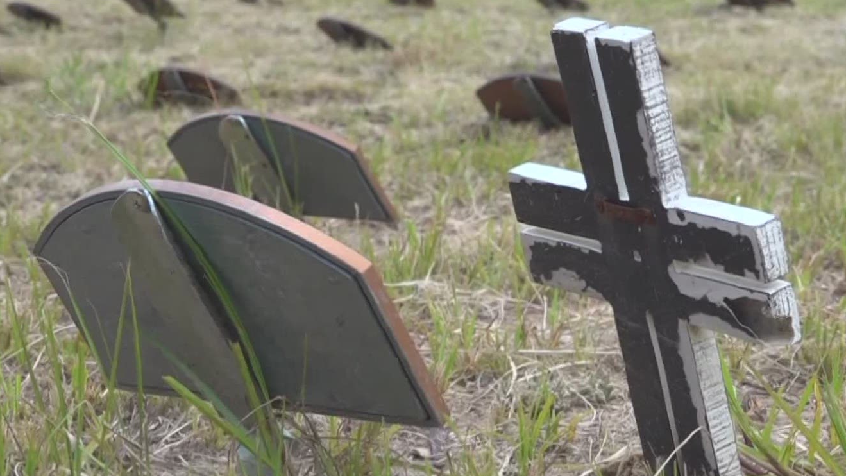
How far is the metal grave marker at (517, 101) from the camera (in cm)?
475.0
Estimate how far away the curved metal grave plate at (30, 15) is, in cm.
710.5
